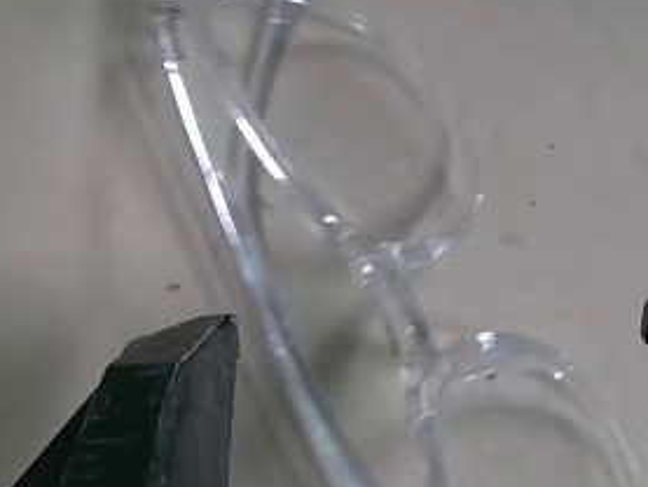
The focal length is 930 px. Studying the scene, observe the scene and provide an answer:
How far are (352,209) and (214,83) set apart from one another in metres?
0.032

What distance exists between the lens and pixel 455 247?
16.0cm

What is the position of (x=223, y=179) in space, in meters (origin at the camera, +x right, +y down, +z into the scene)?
(-0.017, -0.011, 0.153)

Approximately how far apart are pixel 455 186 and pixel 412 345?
0.098 feet

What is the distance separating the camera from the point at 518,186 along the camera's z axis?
0.543 feet

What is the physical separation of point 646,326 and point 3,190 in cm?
9.8

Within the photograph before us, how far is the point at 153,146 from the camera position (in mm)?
152

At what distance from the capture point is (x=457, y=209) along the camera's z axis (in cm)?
16.2

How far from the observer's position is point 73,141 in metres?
0.150

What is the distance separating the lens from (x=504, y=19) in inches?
6.83

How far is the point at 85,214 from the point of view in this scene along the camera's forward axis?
14.7cm

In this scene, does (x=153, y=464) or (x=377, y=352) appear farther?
(x=377, y=352)

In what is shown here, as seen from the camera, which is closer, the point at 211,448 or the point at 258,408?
the point at 211,448

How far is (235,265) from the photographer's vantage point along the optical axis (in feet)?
0.493

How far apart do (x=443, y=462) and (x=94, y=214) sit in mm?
69

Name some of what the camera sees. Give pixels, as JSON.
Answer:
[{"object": "glasses", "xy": [373, 399]}]

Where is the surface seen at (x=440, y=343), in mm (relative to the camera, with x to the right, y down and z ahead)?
(20, 17, 155)

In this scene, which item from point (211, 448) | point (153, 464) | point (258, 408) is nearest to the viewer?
point (153, 464)
